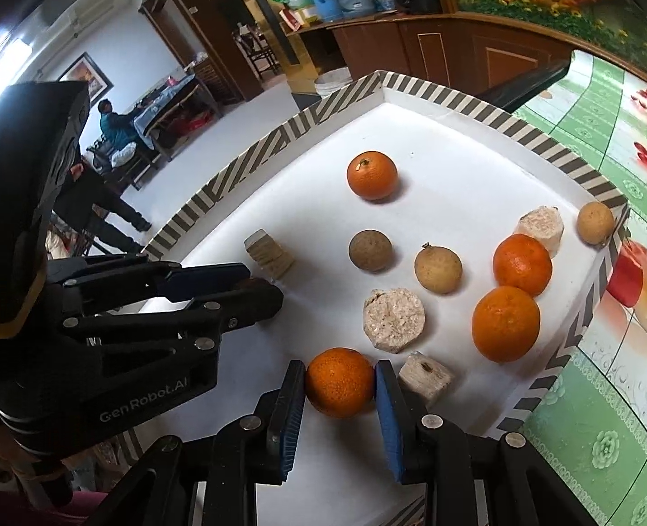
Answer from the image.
Please report the distance between the lens and the point at (151, 108). Round it. -> 239 centimetres
Depth reading at the point at (267, 86)? Round it. -> 307 centimetres
Which one is farther, camera-wise: the point at (416, 302) or the point at (441, 232)? -> The point at (441, 232)
Estimate the distance from the camera to the point at (556, 313). Round it. -> 11 centimetres
Taking the point at (265, 415) as the reference, how far behind it is the point at (395, 261) in depth? Round it. -> 7 centimetres
